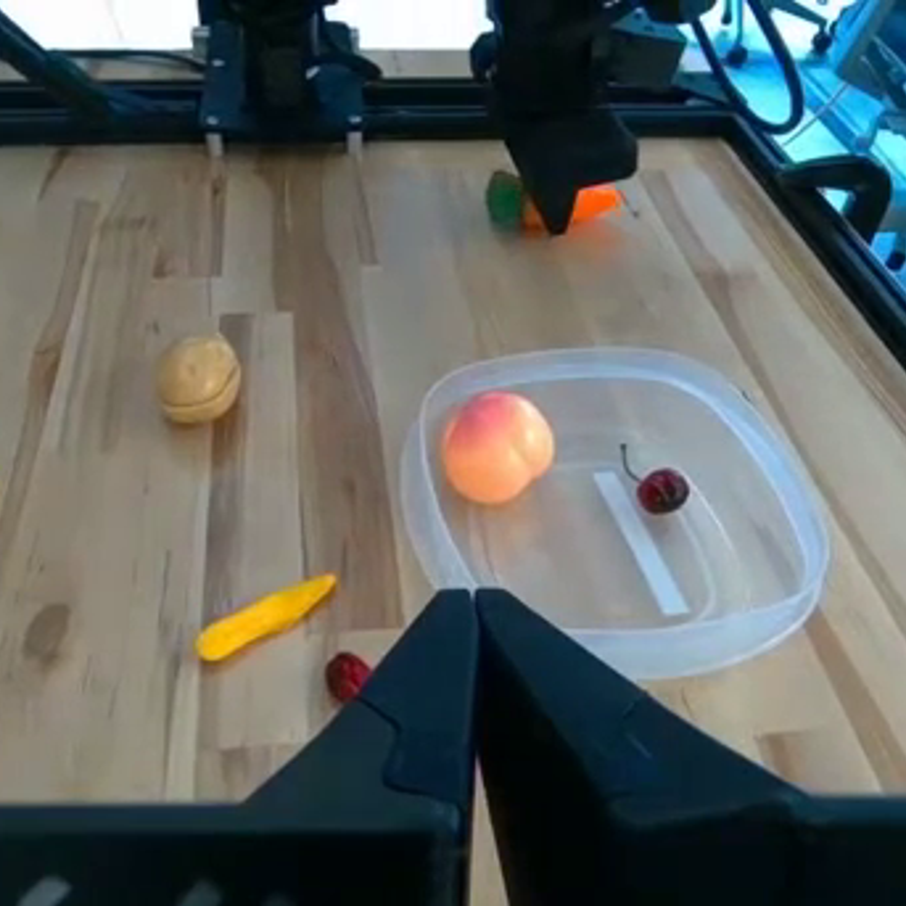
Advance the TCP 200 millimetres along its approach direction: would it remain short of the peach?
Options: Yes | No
Yes
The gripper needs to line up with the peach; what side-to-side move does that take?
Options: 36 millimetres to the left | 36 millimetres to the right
36 millimetres to the right
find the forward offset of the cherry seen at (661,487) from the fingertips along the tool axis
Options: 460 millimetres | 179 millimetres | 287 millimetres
287 millimetres
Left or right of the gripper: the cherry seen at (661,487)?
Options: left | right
right
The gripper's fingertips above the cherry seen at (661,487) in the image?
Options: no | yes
no
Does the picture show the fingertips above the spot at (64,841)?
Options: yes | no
yes
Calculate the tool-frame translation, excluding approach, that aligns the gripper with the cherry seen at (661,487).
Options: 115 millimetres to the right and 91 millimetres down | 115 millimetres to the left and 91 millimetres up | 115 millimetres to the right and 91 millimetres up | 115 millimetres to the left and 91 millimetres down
115 millimetres to the right and 91 millimetres down
